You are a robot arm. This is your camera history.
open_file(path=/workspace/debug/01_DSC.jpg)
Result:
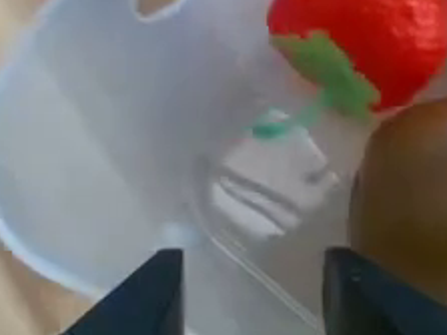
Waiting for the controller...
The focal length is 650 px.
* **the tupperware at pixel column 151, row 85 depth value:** 17.9 centimeters
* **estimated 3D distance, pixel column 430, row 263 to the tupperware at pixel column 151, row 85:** 9.0 centimeters
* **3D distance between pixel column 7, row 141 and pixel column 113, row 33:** 4.4 centimeters
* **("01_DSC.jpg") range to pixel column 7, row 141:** 18.6 centimeters
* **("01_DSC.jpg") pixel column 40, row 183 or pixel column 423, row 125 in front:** pixel column 423, row 125
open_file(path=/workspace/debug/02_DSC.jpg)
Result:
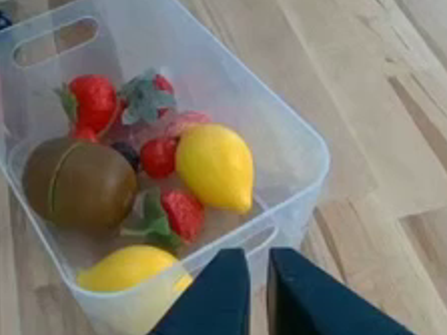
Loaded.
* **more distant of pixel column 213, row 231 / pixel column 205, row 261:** pixel column 213, row 231
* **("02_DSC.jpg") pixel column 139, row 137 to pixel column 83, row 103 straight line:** 4.2 centimeters
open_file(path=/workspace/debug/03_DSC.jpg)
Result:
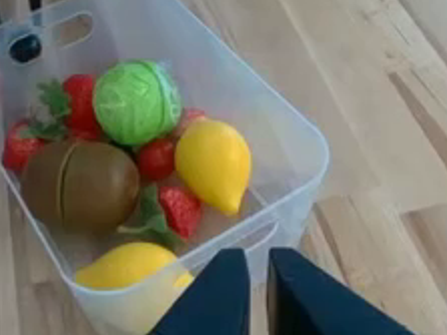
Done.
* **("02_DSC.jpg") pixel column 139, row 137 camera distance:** 39.4 centimeters
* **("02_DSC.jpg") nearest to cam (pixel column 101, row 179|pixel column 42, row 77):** pixel column 101, row 179
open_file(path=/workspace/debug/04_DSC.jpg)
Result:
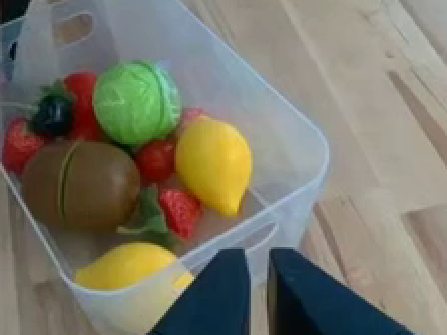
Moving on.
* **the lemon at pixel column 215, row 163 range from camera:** 32.8 centimeters
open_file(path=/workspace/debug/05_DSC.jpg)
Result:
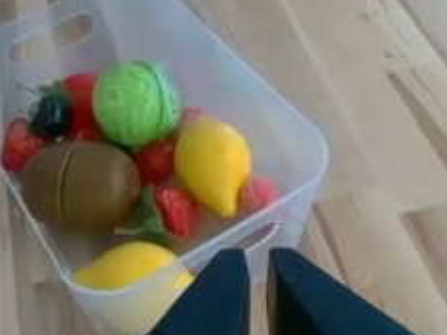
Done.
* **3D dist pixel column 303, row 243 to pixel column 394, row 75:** 15.8 centimeters
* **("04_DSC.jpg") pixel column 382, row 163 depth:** 41.5 centimeters
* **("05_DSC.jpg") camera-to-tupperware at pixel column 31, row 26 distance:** 38.2 centimeters
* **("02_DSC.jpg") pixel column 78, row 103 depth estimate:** 40.2 centimeters
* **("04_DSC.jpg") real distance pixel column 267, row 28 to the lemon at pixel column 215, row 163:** 20.2 centimeters
